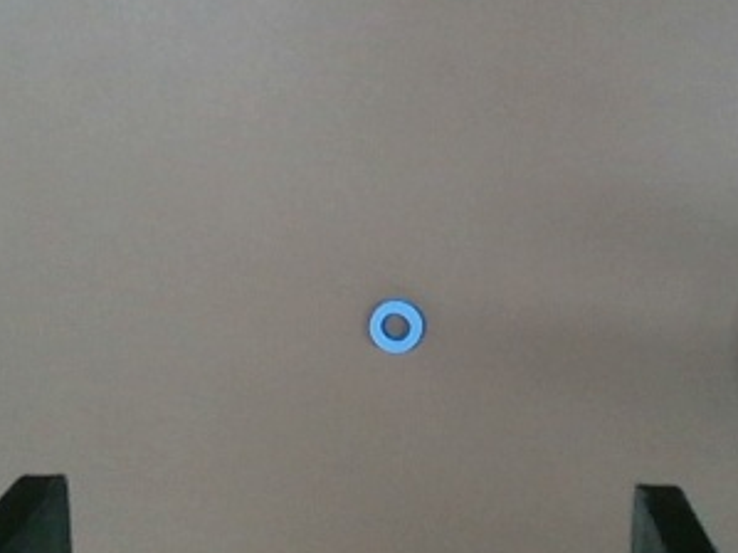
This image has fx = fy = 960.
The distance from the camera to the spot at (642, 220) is twenty-three inches.
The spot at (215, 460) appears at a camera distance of twenty-five inches.
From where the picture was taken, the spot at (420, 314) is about twenty-four inches away.
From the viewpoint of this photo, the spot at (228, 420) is twenty-four inches away.
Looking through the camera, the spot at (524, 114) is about twenty-three inches away.
